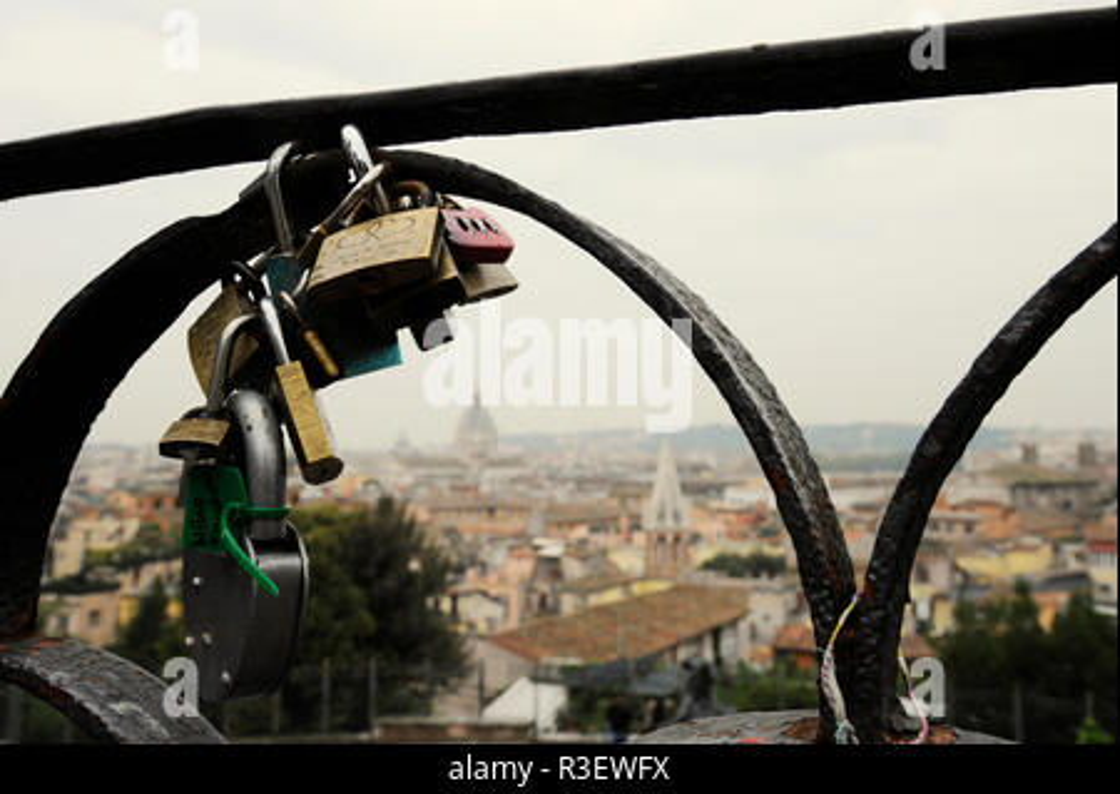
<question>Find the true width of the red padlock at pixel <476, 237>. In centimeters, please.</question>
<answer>about 2.8 centimeters</answer>
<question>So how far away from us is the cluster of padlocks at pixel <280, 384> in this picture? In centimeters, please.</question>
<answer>about 61.1 centimeters</answer>
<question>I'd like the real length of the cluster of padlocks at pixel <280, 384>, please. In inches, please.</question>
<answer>about 8.0 inches</answer>
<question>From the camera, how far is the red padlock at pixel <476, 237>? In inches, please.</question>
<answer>about 23.4 inches</answer>
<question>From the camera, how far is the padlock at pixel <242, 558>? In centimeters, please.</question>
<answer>about 58.6 centimeters</answer>
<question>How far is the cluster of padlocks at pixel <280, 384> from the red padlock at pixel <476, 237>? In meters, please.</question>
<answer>about 0.091 meters</answer>
